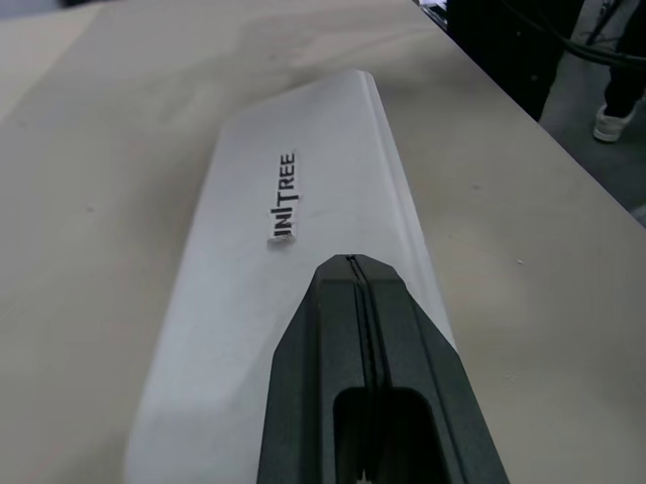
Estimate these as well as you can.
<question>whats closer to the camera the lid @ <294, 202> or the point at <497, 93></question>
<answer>The lid @ <294, 202></answer>
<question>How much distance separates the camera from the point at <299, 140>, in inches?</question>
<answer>6.7 inches</answer>
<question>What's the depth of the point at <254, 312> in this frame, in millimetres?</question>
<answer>112 millimetres</answer>
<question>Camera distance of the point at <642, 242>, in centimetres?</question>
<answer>14.7 centimetres</answer>
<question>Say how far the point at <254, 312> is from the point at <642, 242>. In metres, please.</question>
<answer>0.144 metres</answer>
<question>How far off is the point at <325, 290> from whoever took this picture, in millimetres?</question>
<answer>74 millimetres</answer>
